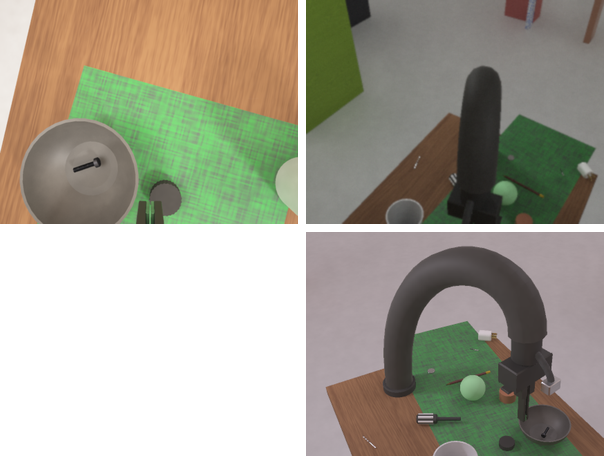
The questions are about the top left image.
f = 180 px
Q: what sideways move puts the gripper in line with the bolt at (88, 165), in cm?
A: left by 7.2 centimeters
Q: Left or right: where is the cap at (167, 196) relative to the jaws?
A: right
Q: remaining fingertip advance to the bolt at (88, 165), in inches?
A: roughly 3.5 inches
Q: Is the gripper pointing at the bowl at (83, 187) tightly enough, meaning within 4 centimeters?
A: no
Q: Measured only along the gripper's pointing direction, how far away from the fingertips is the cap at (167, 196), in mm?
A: roughly 85 millimeters
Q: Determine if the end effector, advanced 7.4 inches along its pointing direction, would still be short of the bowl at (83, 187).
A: no
